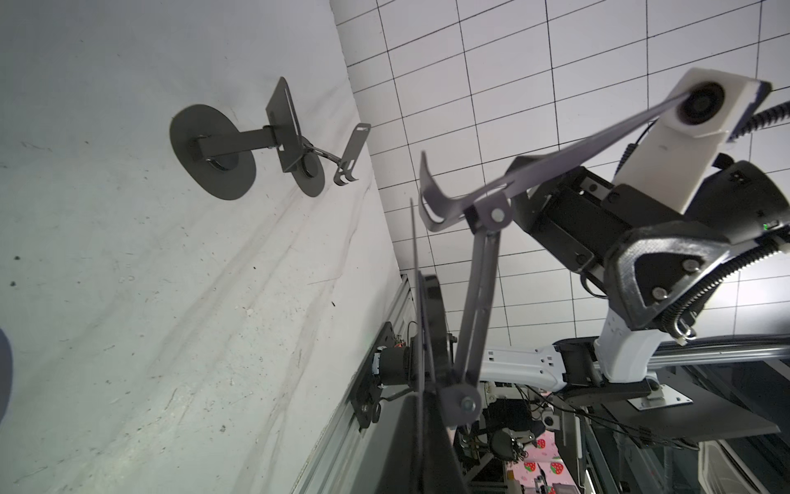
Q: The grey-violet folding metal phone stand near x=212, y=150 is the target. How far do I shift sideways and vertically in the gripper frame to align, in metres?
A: 0.180 to the left, then 0.049 up
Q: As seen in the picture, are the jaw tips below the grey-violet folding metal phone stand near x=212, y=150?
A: yes
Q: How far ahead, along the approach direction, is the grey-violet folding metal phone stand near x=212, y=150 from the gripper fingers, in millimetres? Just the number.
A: 202
